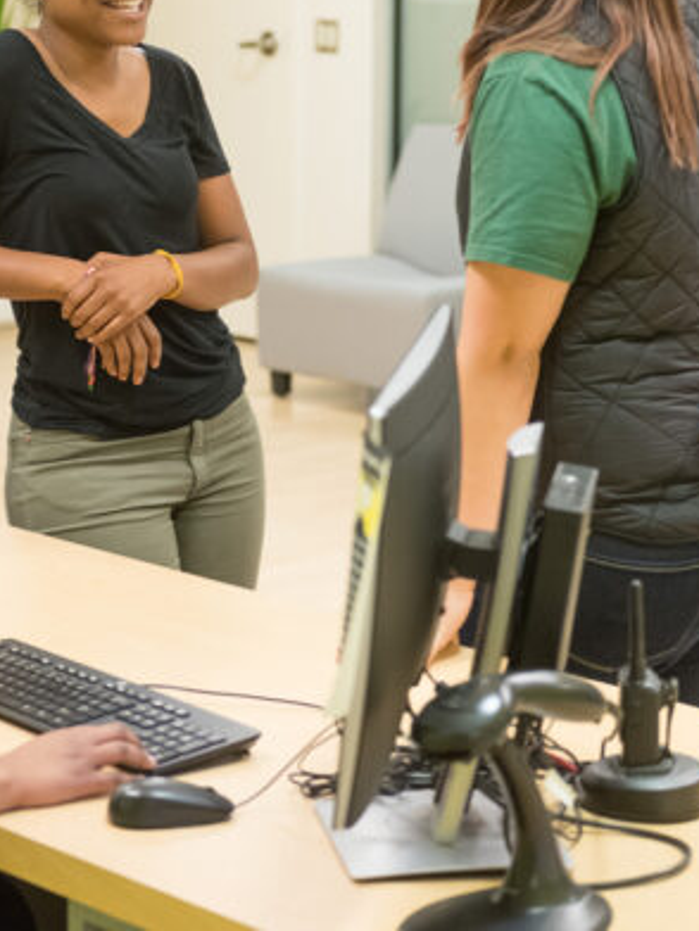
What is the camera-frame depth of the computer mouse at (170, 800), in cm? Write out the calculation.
Opposite edges: (108, 805), (234, 805)
Physical size parallel to the image plane ≈ 10.6 cm
Size in the image = 234 - 108 = 126 px
Focal length ≈ 2220 px
Distance from the camera = focal length × physical size / size in the image = 2220 × 10.6 / 126 = 186.8 cm
